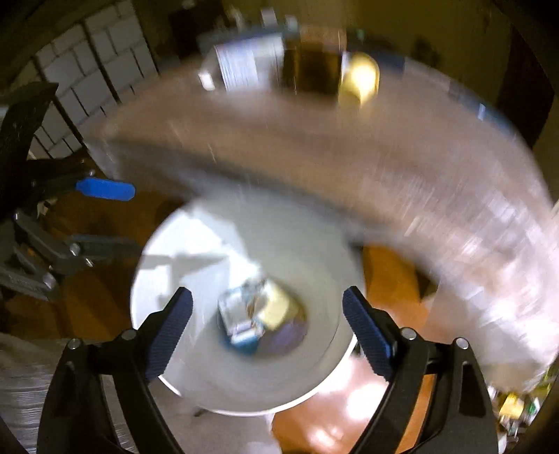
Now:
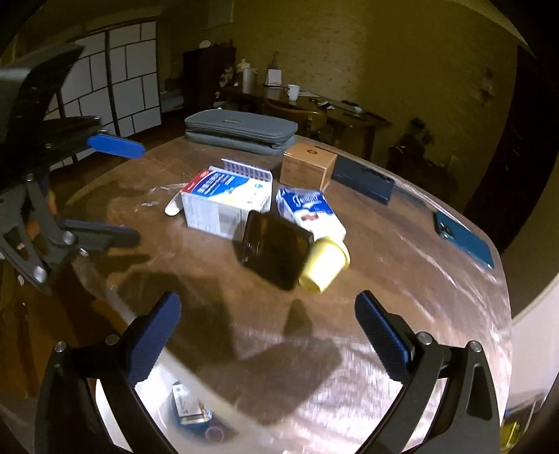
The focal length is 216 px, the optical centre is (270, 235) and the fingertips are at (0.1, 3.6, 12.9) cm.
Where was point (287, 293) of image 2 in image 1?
[330, 107]
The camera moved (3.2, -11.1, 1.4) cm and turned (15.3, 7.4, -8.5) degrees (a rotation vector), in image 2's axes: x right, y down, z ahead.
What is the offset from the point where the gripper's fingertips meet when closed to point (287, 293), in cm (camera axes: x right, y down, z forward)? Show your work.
In image 1: (330, 107)
Lens distortion: too large to triangulate
Depth by eye ≈ 18.5 cm
Right of the camera = (x - centre x) × depth / focal length = (287 - 270) × 18.5 / 216 = 1.5 cm
Down from the camera = (y - centre y) × depth / focal length = (293 - 235) × 18.5 / 216 = 5.0 cm
Offset = (right, down, depth) - fingertips = (1.5, 5.0, 18.5) - (0.1, 3.6, 12.9) = (1.4, 1.4, 5.6) cm
Would the fingertips close on that exact spot? no
